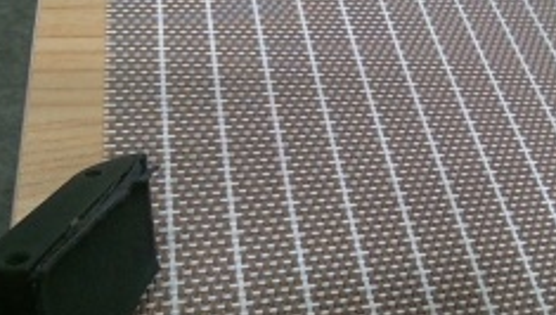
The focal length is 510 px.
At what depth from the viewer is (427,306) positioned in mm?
106

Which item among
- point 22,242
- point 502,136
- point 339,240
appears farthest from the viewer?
point 502,136

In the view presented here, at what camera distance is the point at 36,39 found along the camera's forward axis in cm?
13.0

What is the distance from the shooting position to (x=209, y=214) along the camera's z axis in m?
0.112

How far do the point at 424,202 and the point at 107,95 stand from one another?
0.079 metres

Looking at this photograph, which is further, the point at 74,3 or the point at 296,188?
the point at 74,3

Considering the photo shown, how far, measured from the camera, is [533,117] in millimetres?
137

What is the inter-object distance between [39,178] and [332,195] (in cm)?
6.3

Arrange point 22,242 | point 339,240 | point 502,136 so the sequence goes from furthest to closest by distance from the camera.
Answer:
point 502,136
point 339,240
point 22,242

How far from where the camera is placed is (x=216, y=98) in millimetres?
127

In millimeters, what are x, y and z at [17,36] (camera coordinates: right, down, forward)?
(-455, -213, 929)

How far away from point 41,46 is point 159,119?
3.6 cm

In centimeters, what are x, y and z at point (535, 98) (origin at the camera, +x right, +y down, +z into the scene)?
(7.4, -1.7, 14.1)

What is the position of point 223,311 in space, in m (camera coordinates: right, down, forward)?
(-0.010, 0.030, 0.101)

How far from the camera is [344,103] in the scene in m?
0.131

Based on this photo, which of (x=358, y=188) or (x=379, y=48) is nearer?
(x=358, y=188)

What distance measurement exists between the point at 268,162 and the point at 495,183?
0.057 meters

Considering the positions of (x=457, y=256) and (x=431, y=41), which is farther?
(x=431, y=41)

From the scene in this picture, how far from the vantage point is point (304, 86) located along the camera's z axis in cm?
13.3

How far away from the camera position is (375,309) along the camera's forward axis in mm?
105

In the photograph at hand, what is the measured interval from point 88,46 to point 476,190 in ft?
0.337

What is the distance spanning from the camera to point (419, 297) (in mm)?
107

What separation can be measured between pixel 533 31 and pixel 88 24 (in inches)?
5.14
